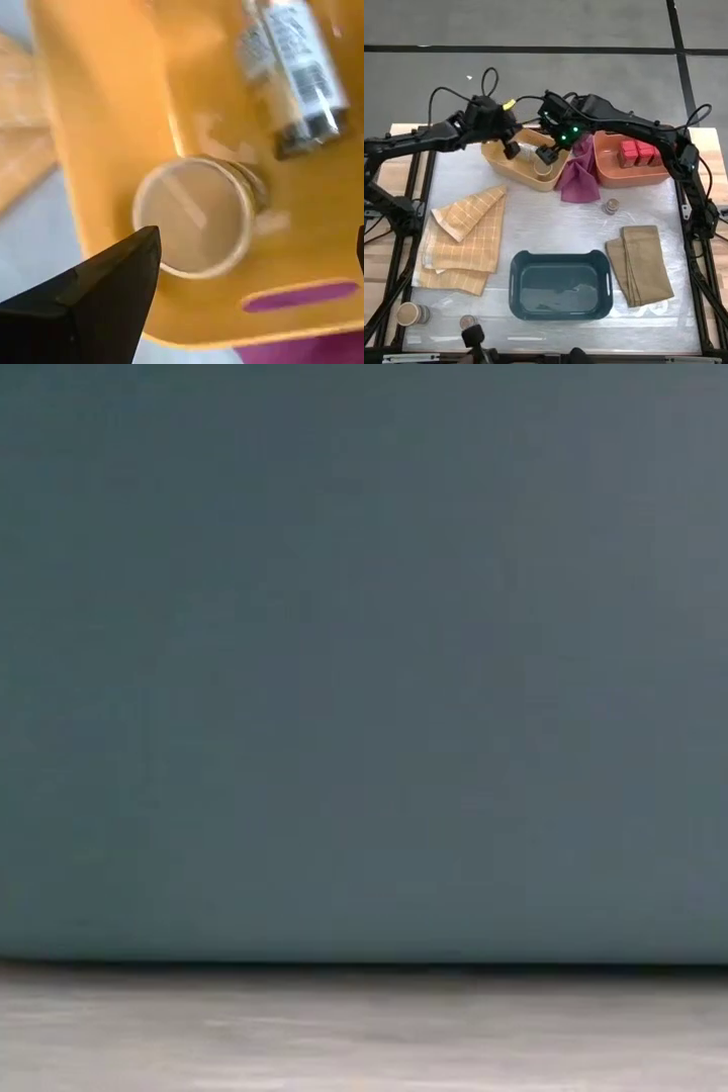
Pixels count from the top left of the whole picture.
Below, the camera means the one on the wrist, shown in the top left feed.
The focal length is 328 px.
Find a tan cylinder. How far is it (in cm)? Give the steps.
Pixel: (196, 229)
Edges: (175, 274), (212, 157)
Size in the image = sqrt((212 - 175)**2 + (274 - 157)**2) = 123 px
Physical size ~ 5.7 cm
Distance from the camera = focal length * physical size / size in the image = 328 * 5.7 / 123 = 15.2 cm
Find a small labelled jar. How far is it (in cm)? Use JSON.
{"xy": [293, 69], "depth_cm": 19.0}
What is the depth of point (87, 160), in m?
0.185
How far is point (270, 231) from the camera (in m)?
0.248
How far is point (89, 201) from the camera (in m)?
0.179
